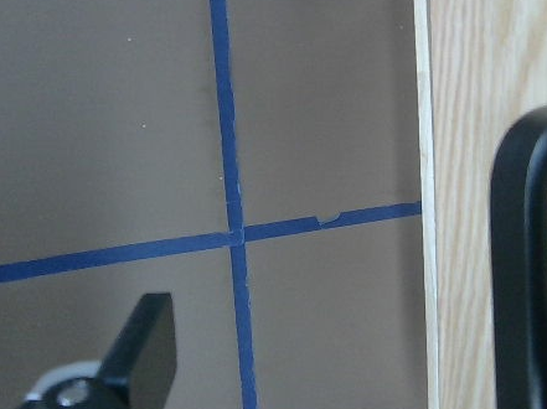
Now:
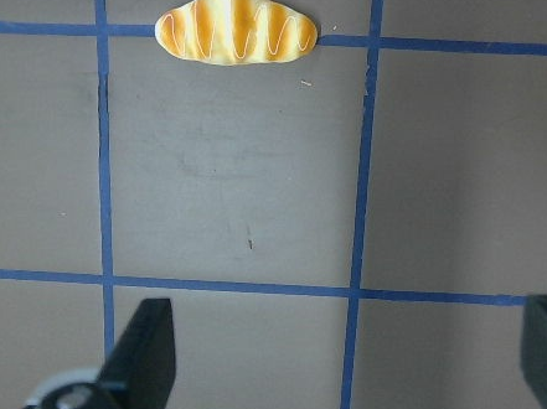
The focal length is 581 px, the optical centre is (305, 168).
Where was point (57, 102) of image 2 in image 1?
out of view
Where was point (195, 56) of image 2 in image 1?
out of view
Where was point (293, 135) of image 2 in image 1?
out of view
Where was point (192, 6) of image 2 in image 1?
out of view
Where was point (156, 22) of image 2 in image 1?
out of view
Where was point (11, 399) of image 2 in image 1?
out of view
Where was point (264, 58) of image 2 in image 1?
out of view
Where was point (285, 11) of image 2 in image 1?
out of view
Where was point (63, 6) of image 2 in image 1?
out of view
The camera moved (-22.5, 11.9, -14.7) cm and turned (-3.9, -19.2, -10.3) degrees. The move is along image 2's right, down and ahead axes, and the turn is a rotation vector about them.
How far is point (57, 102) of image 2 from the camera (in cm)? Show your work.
In image 1: out of view, so can't triangulate
Estimated depth ≈ 52.2 cm
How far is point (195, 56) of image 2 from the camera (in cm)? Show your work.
In image 1: out of view, so can't triangulate
Estimated depth ≈ 48.3 cm
